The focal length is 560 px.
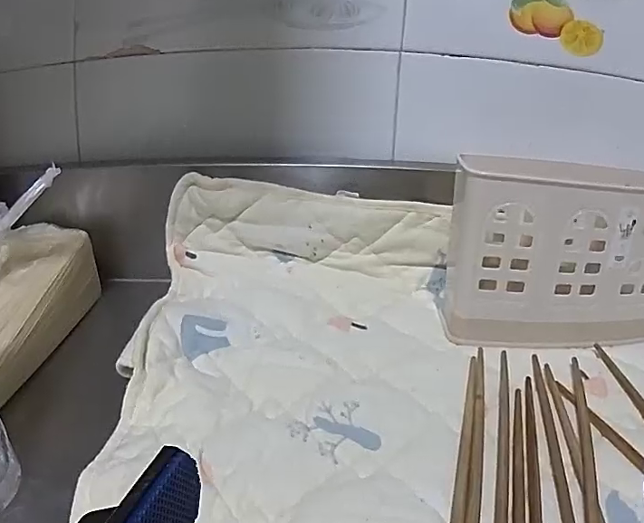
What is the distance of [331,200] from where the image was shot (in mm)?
499

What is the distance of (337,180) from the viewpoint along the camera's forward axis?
1.677 feet

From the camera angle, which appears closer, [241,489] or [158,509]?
[158,509]

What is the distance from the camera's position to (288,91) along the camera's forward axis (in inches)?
20.19

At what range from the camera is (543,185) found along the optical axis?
37.4 cm

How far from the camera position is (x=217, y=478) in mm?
299

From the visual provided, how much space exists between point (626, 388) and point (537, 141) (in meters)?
0.265

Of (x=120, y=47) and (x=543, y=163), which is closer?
(x=543, y=163)

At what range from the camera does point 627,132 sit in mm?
501

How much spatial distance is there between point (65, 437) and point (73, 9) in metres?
0.403

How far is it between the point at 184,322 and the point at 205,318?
1.8cm

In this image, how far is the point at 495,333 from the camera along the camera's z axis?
42.8 cm

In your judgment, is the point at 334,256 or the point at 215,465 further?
the point at 334,256

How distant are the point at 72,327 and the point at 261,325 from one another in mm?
178

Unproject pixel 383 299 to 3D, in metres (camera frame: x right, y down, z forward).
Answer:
(0.055, 0.033, 0.495)

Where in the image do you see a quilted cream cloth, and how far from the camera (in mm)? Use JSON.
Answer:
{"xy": [326, 397], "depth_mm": 371}

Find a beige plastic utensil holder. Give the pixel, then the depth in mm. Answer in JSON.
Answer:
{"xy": [557, 252], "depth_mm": 395}

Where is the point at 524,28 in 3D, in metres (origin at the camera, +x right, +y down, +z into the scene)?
(0.183, -0.225, 0.472)

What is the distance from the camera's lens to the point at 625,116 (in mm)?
496
